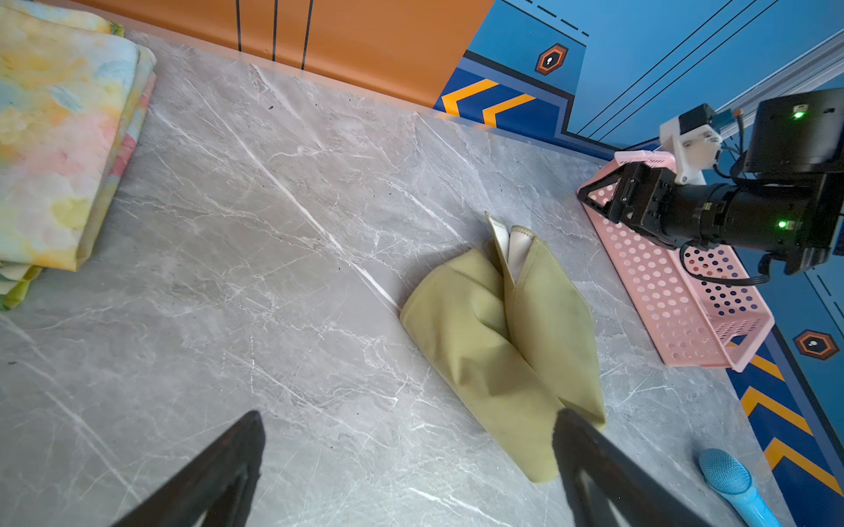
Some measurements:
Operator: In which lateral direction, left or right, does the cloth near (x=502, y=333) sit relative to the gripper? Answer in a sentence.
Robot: Compared with the jaws, the cloth near (x=502, y=333) is off to the right.
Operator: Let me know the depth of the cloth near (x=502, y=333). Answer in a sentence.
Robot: Along the camera's viewing axis, the cloth near (x=502, y=333) is 0.324 m out.
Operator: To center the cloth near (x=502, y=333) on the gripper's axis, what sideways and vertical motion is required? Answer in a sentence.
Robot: Aligning the claw with the cloth near (x=502, y=333) in the gripper's frame takes 0.098 m to the right and 0.127 m down.
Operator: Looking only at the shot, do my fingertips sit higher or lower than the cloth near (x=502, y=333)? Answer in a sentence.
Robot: The fingertips are lower in the shot.
